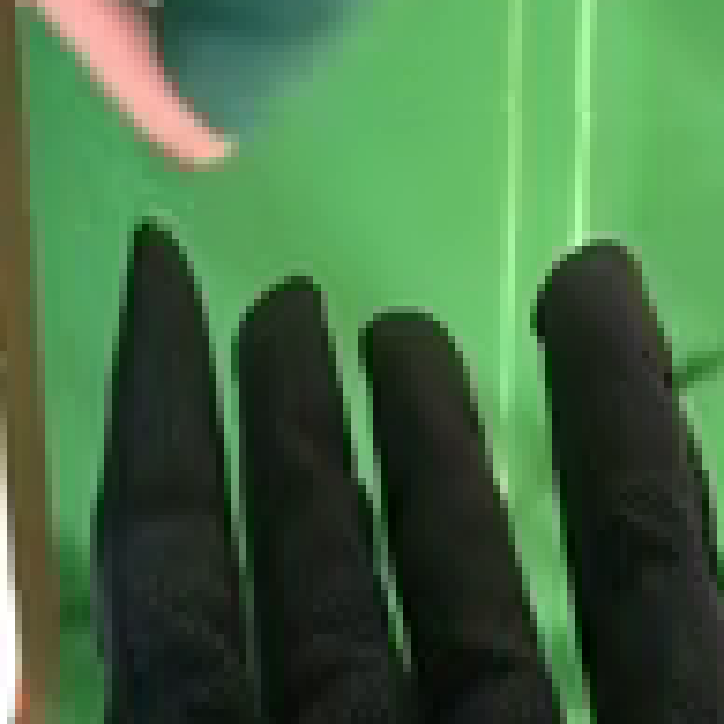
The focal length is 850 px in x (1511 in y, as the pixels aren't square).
[request] Tell me the distance between the camera and the spot at pixel (x=399, y=182).
(1) 11.6 ft (2) 4.6 ft (3) 7.4 ft (4) 2.9 ft
[reply] 2
[request] Tell me the distance between the camera and the spot at pixel (x=585, y=33).
(1) 8.5 ft (2) 16.1 ft (3) 2.4 ft (4) 4.5 ft
[reply] 4
[request] Tell me the distance between the camera and the spot at pixel (x=496, y=63).
(1) 4.5 ft (2) 8.3 ft
[reply] 1
[request] Tell me the distance between the camera and the spot at pixel (x=78, y=690).
(1) 4.8 ft (2) 9.1 ft
[reply] 1
[request] Tell me the distance between the camera and the spot at pixel (x=41, y=570).
(1) 2.6 ft (2) 1.6 ft
[reply] 2
[request] Tell me the distance between the camera and the spot at pixel (x=653, y=212).
(1) 1.9 ft (2) 1.2 ft (3) 4.5 ft (4) 2.9 ft
[reply] 3
[request] I'm wondering how far the spot at pixel (x=496, y=63) is from the spot at pixel (x=399, y=182).
(1) 0.6 ft (2) 0.4 ft
[reply] 1
[request] What's the distance to the spot at pixel (x=324, y=227) from the camera position?
(1) 2.3 ft (2) 4.7 ft (3) 1.6 ft (4) 3.3 ft
[reply] 2
